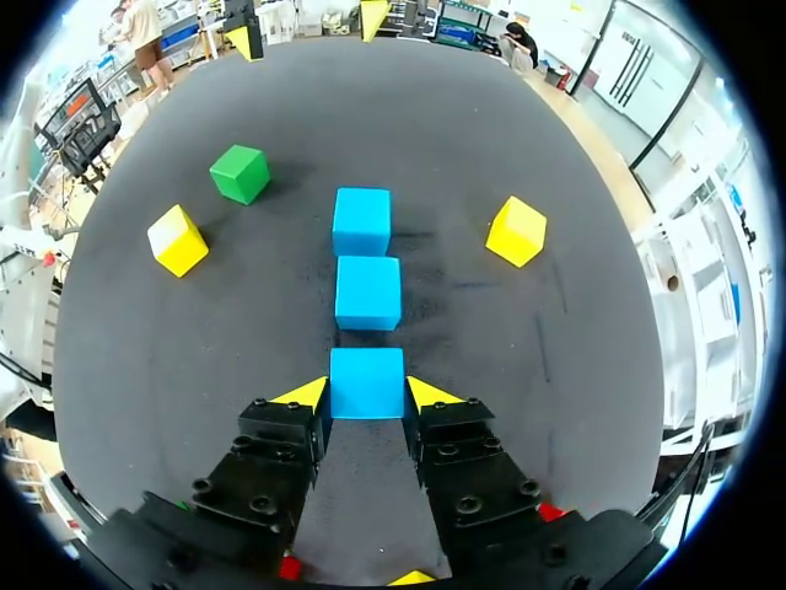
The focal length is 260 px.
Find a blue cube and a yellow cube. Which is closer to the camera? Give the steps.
Blue cube: at (366, 375), depth ~ 10.3 cm
Yellow cube: at (517, 234), depth ~ 14.1 cm
Compare the depths: 10.3 < 14.1
Closer: blue cube
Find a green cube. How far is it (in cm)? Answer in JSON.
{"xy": [241, 172], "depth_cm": 14.3}
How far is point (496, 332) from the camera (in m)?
0.146
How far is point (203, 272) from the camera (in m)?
0.147
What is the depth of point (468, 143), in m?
0.210
